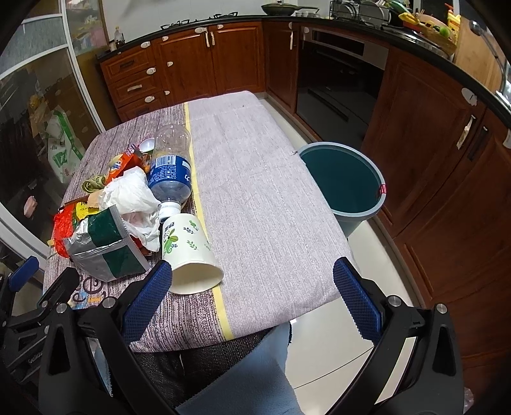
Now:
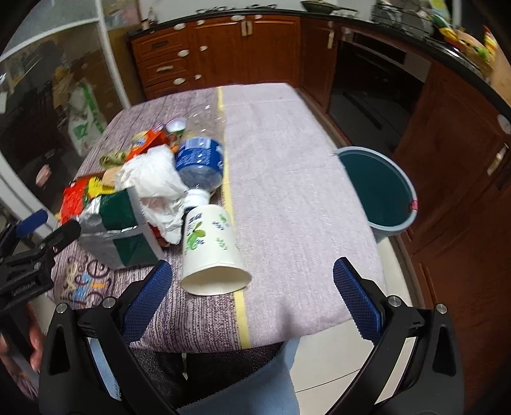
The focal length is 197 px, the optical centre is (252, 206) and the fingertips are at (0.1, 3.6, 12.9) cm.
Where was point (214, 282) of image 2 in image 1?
[192, 281]
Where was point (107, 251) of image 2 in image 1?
[98, 266]
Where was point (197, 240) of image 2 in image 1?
[171, 244]
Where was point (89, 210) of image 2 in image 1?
[79, 231]
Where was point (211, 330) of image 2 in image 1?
[195, 324]
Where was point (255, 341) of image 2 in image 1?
[236, 330]
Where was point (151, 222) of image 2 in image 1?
[132, 234]
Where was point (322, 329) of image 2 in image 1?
[298, 314]
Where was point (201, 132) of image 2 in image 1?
[168, 151]
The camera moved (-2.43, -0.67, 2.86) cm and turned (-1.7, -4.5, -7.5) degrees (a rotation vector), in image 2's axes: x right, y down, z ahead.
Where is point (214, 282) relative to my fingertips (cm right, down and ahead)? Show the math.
In image 1: (192, 281)
Lens distortion: small
Without the rotation = (192, 281) rotated by (1.7, 4.5, 7.5) degrees = (200, 266)
Parallax in y = 266 − 282 = -16 px
Pixels from centre = 266 − 206 = 60 px
Depth = (focal length × move down − pixels from centre × move ahead) ÷ parallax = (197 × (-0.67) − 60 × 2.86) ÷ (-16) = (-131.99 − 171.6) ÷ (-16) = -303.59 ÷ (-16) = 19.0 cm
Right of the camera ≈ -4.0 cm
Down from the camera ≈ 7.9 cm
Offset = (right, down, depth) − fingertips = (-4.0, 7.9, 19.0) − (0.1, 3.6, 12.9) = (-4.1, 4.3, 6.1) cm
Between the fingers? no
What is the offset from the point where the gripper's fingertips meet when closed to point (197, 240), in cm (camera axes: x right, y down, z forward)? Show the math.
In image 1: (171, 244)
Lens distortion: too large to triangulate
Estimated depth ≈ 17.4 cm
Right of the camera ≈ -5.1 cm
Down from the camera ≈ 3.1 cm
Offset = (right, down, depth) − fingertips = (-5.1, 3.1, 17.4) − (0.1, 3.6, 12.9) = (-5.2, -0.5, 4.5) cm
Between the fingers? no
